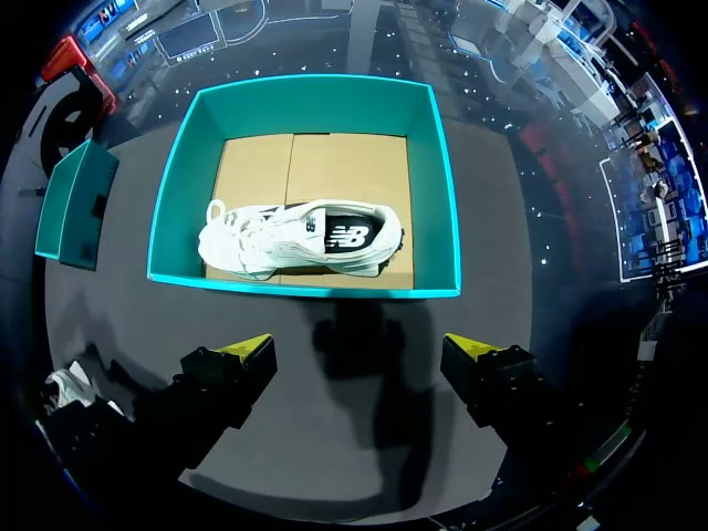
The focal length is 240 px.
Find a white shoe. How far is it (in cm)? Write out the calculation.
Location: (299, 238)
Edge pixels: (300, 204), (301, 267)
Span in the image = sqrt((301 - 300)**2 + (267 - 204)**2) = 63 px
Real span ~ 7.4 cm
Distance = focal length * real span / span in the image = 240 * 7.4 / 63 = 28.2 cm
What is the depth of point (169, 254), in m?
0.244
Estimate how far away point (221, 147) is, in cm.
36.2
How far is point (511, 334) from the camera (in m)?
0.373
